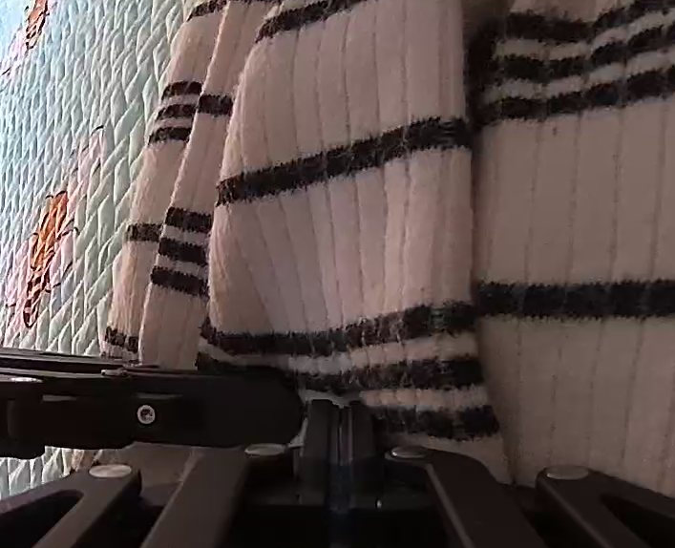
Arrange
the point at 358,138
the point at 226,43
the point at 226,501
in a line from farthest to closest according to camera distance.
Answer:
the point at 226,43 → the point at 358,138 → the point at 226,501

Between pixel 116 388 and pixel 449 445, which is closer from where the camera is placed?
pixel 449 445

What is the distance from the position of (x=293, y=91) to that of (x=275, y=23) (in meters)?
0.022

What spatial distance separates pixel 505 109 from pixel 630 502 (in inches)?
2.92

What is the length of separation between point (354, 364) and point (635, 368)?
0.054m

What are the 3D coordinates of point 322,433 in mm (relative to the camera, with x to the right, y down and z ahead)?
(-3, 27, 117)

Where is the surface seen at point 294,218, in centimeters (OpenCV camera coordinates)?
(-0.9, -1.2, 14.9)

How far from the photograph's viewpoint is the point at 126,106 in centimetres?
35.5

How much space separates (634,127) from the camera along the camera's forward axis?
0.109m

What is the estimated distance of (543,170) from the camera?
0.120 metres

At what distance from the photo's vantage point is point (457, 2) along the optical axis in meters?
0.130

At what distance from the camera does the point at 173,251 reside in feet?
0.665

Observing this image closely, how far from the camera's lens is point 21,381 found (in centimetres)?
15.4

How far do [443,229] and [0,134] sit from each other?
0.584 meters

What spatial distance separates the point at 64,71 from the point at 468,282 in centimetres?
46.9

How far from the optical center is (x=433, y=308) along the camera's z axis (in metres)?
0.120

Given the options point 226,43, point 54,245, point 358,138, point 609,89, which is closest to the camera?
point 609,89

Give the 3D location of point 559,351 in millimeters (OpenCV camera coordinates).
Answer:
(36, 13, 111)

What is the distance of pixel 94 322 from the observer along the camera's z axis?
29.6cm

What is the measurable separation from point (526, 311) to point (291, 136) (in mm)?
65

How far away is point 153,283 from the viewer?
205 mm

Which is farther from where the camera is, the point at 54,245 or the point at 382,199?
the point at 54,245

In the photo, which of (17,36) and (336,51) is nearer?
(336,51)
